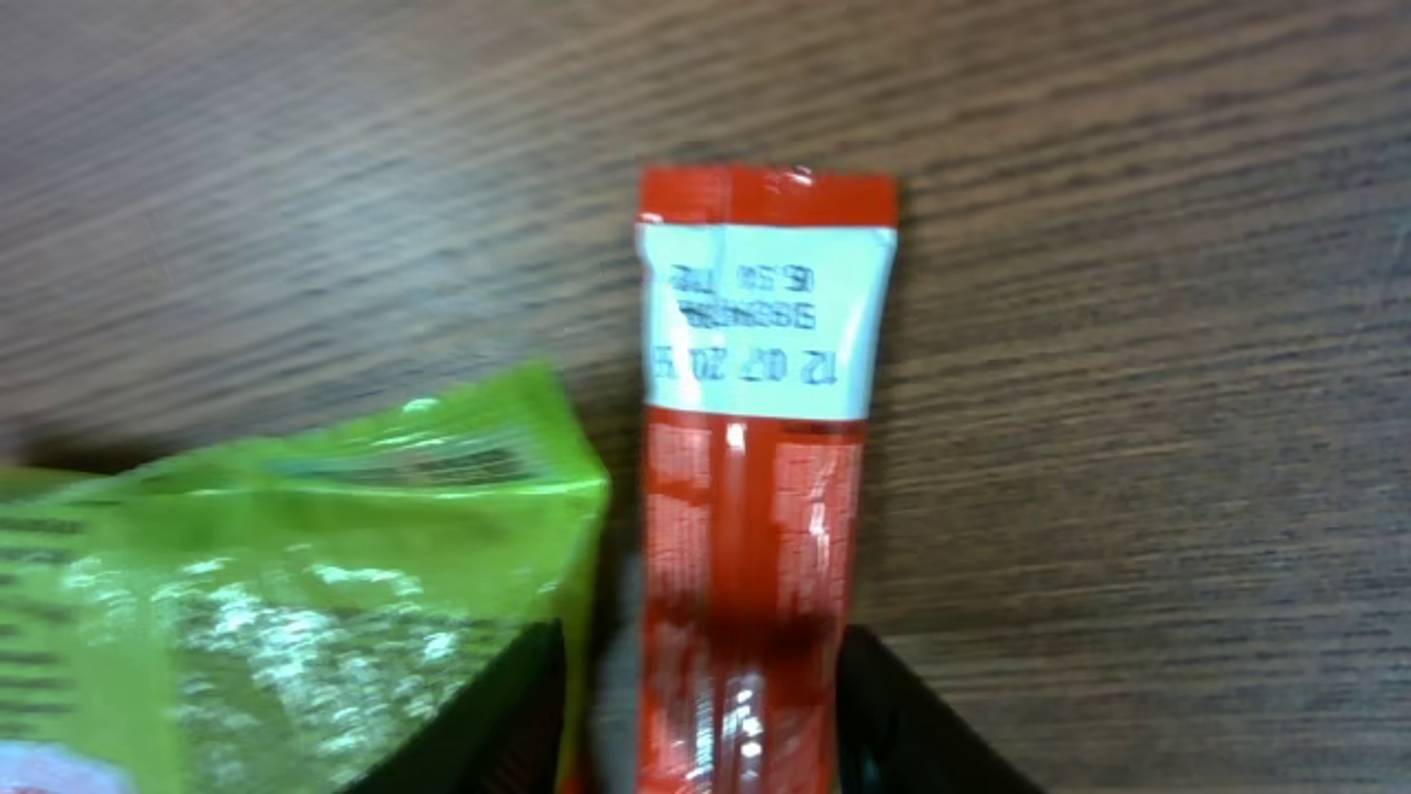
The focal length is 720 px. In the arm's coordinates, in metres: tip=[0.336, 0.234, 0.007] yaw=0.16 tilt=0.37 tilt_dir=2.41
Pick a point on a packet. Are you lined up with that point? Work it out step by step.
Packet: at (766, 241)
Where the gripper would land: (705, 640)
Error right in the picture ≈ 0.007 m
Error up in the picture ≈ 0.055 m
Picture right, in the arm's axes = (cos(yaw), sin(yaw)) = (cos(0.16), sin(0.16)) = (0.987, 0.159)
Picture up, in the arm's axes = (-sin(yaw), cos(yaw)) = (-0.159, 0.987)
Move = error right × picture right + error up × picture up = 0.007 × (0.987, 0.159) + 0.055 × (-0.159, 0.987) = (-0.002, 0.055) m
Target = tip + move = (0.336, 0.234) + (-0.002, 0.055) = (0.334, 0.289) m
Distance to move = √((-0.002)² + 0.055²) = 0.055 m
Lined up (within 0.02 m)? 0.055 ≥ 0.02, so no
